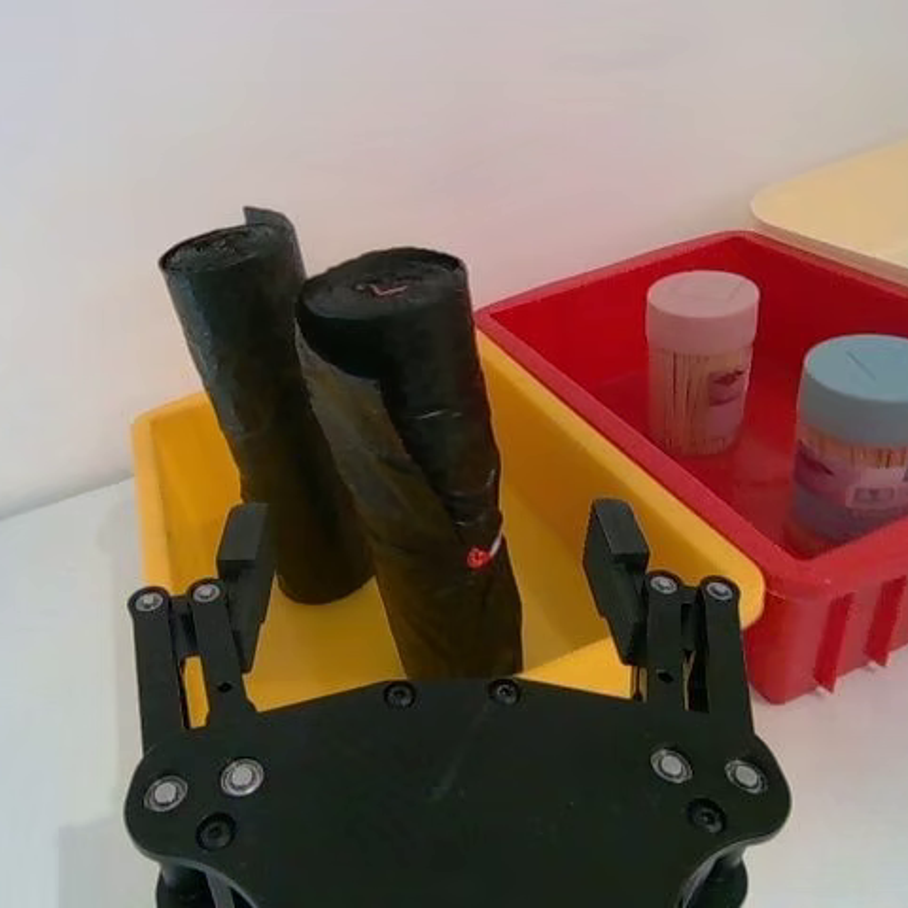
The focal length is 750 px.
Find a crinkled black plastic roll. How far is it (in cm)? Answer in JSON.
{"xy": [243, 379], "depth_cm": 27.7}
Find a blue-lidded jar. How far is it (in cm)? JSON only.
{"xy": [871, 436], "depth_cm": 28.4}
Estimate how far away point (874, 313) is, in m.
0.389
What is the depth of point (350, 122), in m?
0.392
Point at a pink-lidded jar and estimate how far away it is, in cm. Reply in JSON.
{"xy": [704, 362], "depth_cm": 37.1}
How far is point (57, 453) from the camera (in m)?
0.428
